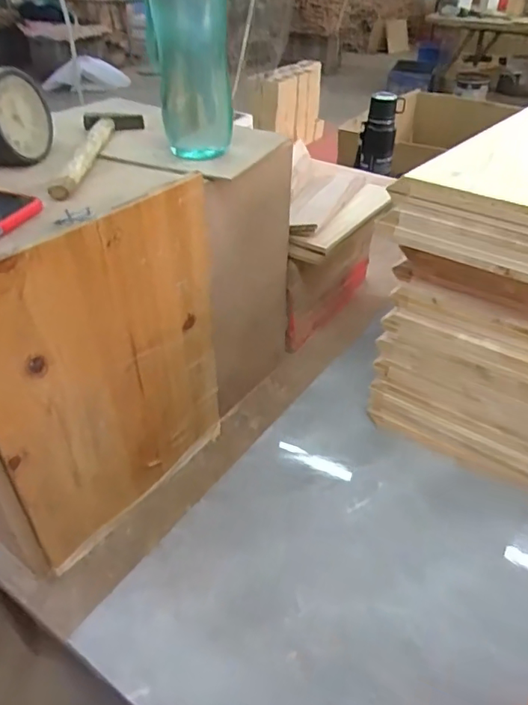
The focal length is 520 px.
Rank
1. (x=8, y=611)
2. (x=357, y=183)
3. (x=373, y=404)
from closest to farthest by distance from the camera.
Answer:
(x=373, y=404), (x=357, y=183), (x=8, y=611)

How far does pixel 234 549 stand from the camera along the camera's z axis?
0.600 m

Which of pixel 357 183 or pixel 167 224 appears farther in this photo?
pixel 357 183

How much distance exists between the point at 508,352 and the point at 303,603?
365mm

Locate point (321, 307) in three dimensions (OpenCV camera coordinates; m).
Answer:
(0.105, -0.081, 0.939)

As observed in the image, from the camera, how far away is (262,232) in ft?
2.156

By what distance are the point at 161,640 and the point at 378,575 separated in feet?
0.787

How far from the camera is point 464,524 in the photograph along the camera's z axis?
619mm

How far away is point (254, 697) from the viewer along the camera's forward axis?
486 mm

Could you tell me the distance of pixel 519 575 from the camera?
0.581 metres

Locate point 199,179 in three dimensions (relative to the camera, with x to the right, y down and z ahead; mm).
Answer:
(-67, -177, 531)

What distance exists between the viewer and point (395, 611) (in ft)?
1.791

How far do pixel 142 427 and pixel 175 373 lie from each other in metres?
0.074

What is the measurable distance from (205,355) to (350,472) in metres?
0.252

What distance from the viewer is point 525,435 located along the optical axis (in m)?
0.632

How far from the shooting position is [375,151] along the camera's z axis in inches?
49.18

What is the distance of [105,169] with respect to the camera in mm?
565

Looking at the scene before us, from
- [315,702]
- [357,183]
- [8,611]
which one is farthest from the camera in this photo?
[8,611]

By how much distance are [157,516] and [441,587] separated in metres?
0.339

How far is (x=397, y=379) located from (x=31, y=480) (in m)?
0.465

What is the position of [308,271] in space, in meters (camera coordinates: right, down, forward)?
(0.071, -0.130, 0.829)

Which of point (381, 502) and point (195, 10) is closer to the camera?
point (195, 10)

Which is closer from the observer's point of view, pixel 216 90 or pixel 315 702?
pixel 315 702
